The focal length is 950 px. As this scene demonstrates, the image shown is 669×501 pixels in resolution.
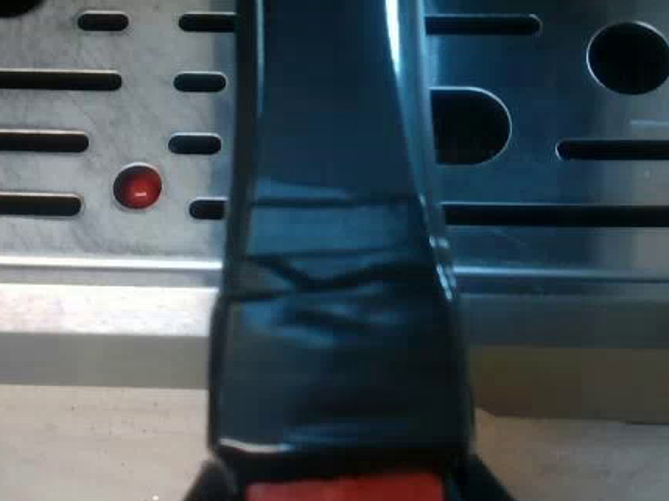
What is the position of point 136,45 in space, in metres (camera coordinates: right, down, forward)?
(-0.047, -0.048, 0.227)

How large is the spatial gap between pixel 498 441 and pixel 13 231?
13.2 centimetres

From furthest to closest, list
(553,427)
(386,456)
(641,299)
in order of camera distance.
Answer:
(553,427)
(641,299)
(386,456)

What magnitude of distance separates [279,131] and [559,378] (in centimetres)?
13.4

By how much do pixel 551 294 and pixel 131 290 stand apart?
9.1 cm

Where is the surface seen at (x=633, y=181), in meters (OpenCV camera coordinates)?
(0.065, -0.015, 0.211)

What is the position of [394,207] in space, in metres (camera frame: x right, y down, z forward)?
(0.006, -0.004, 0.098)

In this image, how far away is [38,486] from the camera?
0.246 metres

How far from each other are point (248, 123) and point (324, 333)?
2.6 centimetres

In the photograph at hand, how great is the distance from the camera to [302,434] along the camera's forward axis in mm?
88

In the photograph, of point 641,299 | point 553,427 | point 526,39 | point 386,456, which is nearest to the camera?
point 386,456

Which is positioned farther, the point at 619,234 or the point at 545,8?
the point at 545,8

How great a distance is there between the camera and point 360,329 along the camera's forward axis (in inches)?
3.64

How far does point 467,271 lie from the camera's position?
0.671ft

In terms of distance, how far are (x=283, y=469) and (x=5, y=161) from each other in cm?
15.2

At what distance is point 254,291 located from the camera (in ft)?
0.311

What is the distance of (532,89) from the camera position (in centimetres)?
22.0

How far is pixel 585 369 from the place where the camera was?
0.212 meters

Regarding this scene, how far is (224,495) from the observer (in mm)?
90

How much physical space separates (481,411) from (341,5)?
0.534 ft

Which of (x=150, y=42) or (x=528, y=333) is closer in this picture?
(x=528, y=333)

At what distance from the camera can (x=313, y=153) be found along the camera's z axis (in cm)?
10.0

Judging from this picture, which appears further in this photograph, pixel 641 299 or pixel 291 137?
pixel 641 299
